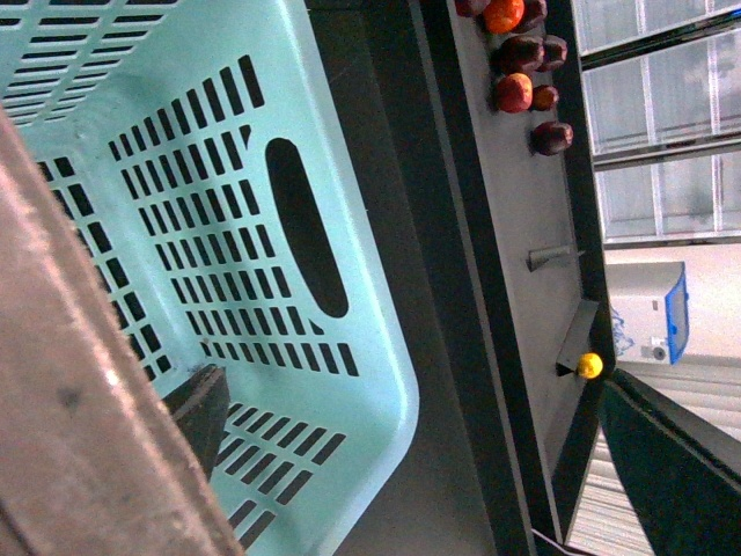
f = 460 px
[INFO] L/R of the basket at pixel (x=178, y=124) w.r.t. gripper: left
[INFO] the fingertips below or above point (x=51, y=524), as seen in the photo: above
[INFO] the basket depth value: 0.274 m
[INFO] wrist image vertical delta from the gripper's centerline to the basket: 0.014 m up
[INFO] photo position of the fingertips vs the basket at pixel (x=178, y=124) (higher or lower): lower
